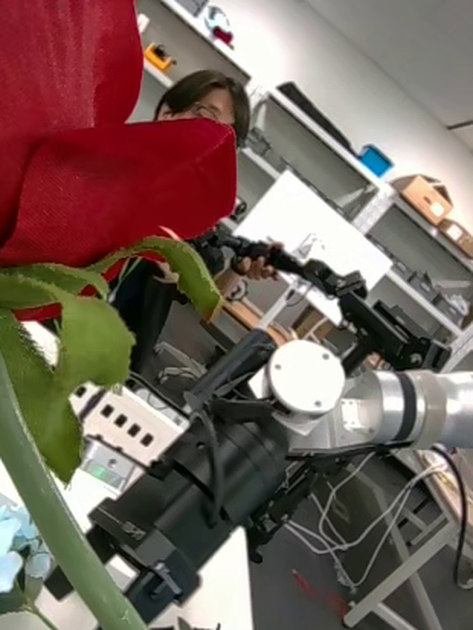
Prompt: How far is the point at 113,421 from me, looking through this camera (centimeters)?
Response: 87.3 cm from the camera.

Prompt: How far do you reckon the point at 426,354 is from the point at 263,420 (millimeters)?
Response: Roughly 657 mm in a straight line.

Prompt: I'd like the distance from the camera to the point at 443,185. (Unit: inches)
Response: Around 217.8 in.

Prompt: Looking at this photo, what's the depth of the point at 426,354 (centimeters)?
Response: It's roughly 106.1 cm from the lens.

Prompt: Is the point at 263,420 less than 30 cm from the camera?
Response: no

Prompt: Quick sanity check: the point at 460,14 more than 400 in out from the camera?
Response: no

